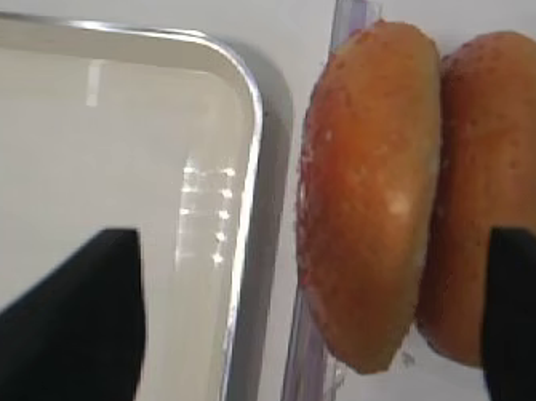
how big is the seeded reddish top bun seen at (372, 127) lengthwise
=> 8.5 cm.
From the camera, how far is the seeded reddish top bun seen at (372, 127)?
=> 17.6 cm.
